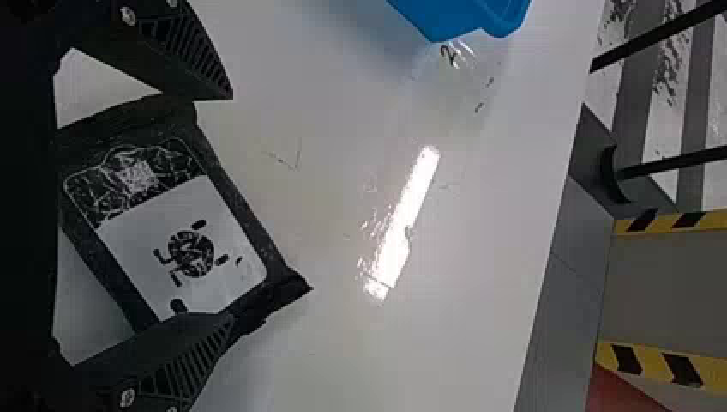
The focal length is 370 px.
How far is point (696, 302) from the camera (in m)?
1.412
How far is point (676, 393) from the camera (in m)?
1.520
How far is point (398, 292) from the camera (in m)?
0.273
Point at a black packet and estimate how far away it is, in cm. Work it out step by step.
Position in the image: (139, 167)
Edges: (95, 115), (236, 337)
Span in the image = sqrt((236 - 95)^2 + (337 - 115)^2) = 263 px
Real span: about 13.4 cm
Distance = focal length * real span / span in the image = 370 * 13.4 / 263 = 18.9 cm
